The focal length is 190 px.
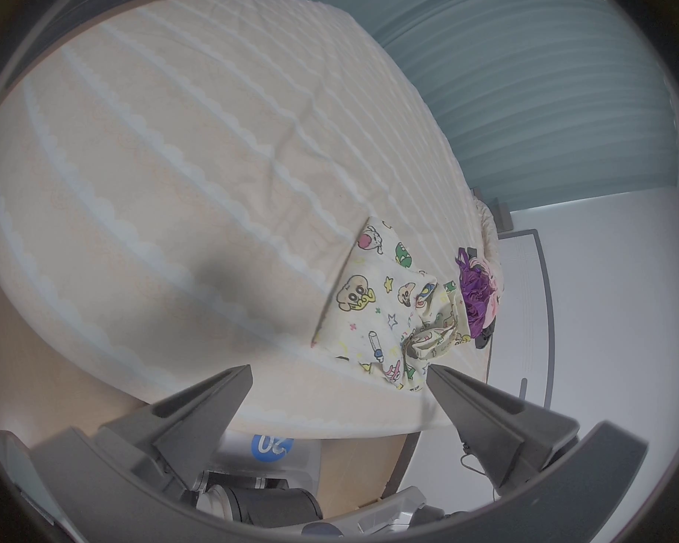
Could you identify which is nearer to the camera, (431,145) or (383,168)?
(383,168)

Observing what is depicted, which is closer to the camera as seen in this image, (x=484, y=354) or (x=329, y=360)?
(x=329, y=360)

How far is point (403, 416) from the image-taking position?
30.7cm

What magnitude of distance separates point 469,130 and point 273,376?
1.721 metres

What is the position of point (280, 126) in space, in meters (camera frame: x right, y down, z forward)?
(-0.074, -0.182, 0.200)

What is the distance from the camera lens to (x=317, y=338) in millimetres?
195

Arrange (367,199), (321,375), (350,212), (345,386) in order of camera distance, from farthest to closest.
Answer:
1. (367,199)
2. (350,212)
3. (345,386)
4. (321,375)

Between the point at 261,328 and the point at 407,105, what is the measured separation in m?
0.853

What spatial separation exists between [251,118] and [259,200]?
10.9 cm

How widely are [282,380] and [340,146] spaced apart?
1.073ft

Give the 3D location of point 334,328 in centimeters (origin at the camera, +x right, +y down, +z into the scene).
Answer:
(-0.5, 5.8, 19.1)

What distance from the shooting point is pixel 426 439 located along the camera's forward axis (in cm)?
95.4

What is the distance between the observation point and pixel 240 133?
0.547ft

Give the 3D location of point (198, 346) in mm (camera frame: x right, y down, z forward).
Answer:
(-112, 60, 126)

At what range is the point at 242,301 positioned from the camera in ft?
0.509

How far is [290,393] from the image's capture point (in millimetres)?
171

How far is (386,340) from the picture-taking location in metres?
0.226

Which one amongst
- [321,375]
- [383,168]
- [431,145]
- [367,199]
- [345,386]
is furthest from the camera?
[431,145]

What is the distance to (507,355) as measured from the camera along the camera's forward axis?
0.925 metres

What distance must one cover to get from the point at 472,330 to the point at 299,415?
0.639 m

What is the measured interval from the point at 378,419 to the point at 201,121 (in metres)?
0.459

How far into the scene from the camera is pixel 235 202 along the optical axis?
16.0cm
